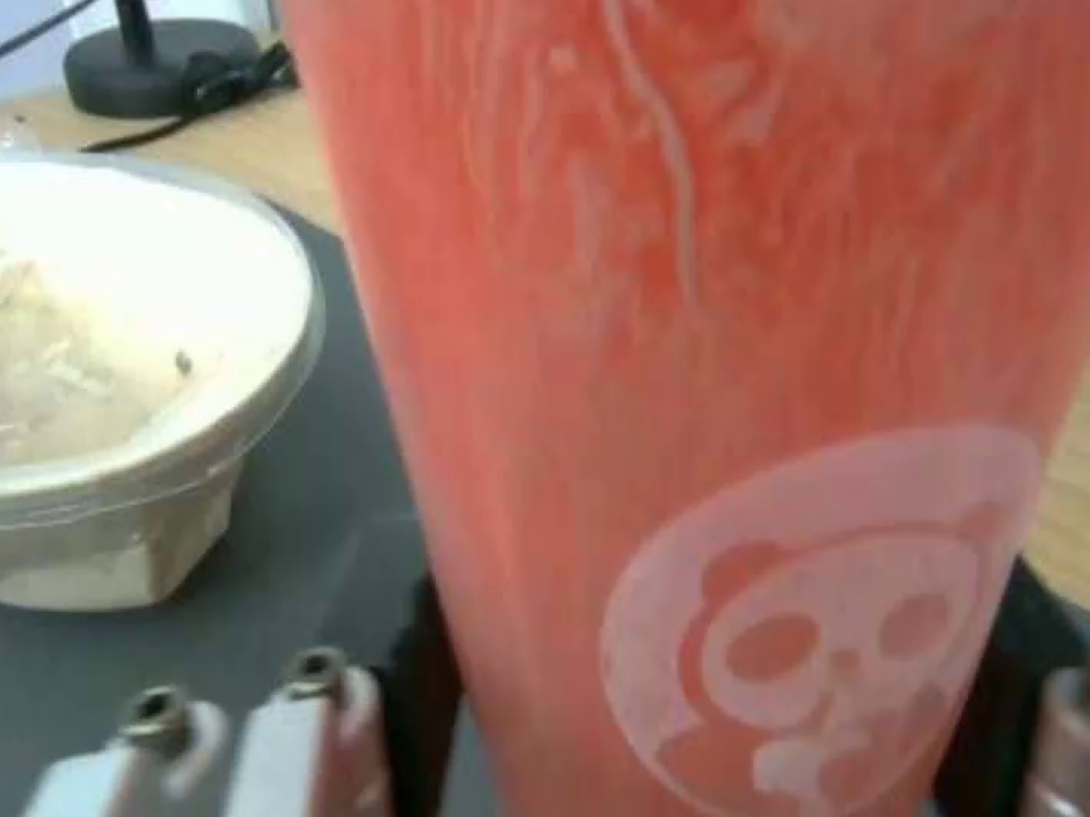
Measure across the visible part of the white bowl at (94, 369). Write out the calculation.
Actual span ~ 14.6 cm
Edge pixels: (94, 158), (94, 608)
Apparent span = 608 - 158 = 450 px
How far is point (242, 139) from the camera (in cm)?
52.2
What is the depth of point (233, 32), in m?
0.624
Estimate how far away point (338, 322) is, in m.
0.354
